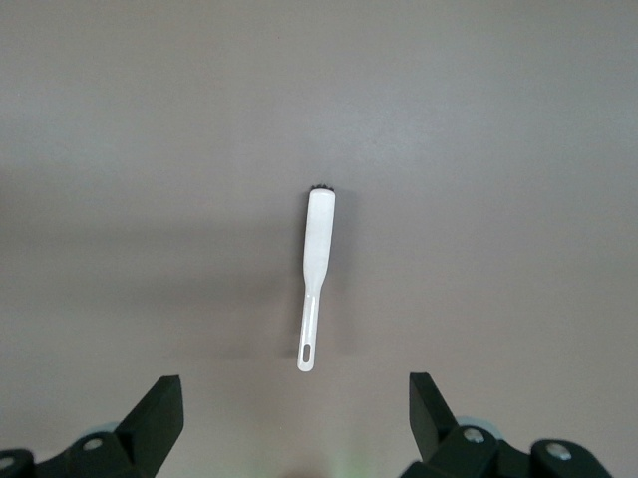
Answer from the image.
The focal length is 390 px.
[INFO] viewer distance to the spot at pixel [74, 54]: 22.8 in
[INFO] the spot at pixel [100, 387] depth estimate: 27.0 in
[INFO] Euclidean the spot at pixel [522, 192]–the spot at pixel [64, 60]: 29.3 in
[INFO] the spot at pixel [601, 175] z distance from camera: 24.1 in
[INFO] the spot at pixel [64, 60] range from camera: 22.9 in
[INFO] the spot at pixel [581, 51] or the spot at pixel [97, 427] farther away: The spot at pixel [97, 427]
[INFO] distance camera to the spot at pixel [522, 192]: 24.4 in
